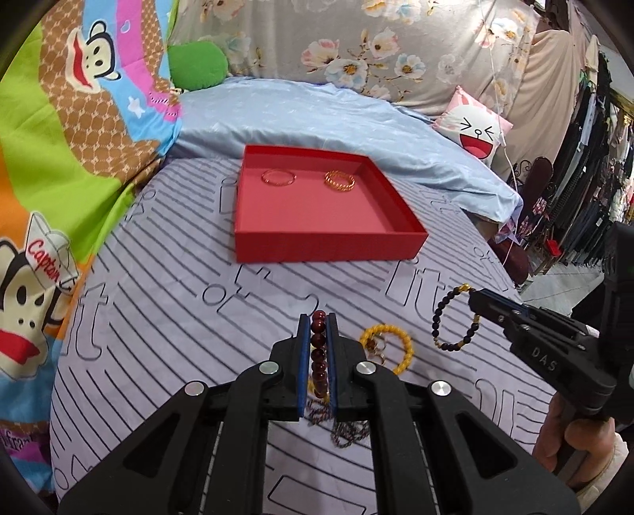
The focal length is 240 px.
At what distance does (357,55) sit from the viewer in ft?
2.971

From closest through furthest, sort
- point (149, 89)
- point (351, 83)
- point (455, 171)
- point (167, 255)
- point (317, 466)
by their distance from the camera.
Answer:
point (317, 466), point (167, 255), point (149, 89), point (455, 171), point (351, 83)

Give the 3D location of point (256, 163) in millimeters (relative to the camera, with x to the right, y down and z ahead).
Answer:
(-111, -174, 417)

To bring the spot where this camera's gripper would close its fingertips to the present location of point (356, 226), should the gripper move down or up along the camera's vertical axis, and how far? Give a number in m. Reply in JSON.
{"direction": "up", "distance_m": 0.081}

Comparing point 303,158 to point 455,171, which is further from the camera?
point 455,171

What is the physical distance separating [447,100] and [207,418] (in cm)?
157.3

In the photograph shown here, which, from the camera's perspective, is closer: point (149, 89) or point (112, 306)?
point (112, 306)

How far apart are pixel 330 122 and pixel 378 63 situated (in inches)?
29.22

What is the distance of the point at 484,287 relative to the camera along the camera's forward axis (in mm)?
322

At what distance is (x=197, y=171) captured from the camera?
1.280 feet

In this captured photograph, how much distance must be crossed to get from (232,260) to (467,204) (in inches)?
27.22

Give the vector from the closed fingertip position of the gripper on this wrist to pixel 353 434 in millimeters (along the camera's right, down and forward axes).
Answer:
(31, 117, 37)

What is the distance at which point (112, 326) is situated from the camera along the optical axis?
17.6 cm

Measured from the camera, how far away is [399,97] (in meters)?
1.107

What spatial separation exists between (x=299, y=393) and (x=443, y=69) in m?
1.524

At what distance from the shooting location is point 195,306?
0.728 ft

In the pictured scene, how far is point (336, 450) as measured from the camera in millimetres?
156

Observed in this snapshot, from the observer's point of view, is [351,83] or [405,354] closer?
[405,354]

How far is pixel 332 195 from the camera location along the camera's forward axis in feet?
1.336

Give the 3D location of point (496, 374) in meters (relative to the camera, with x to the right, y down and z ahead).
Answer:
(0.229, 0.149, 0.221)

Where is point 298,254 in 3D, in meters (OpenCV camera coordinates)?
(-0.021, -0.003, 0.277)

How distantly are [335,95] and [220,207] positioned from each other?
0.972 metres

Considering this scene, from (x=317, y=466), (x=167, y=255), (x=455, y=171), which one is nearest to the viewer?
(x=317, y=466)

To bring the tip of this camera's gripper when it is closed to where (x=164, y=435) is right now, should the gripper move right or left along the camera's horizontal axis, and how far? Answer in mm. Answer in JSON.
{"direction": "left", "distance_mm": 45}

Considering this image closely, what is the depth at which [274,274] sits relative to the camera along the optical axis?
0.270 metres

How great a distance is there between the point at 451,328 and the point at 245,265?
26.2 centimetres

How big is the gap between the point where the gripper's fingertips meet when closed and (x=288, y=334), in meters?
0.107
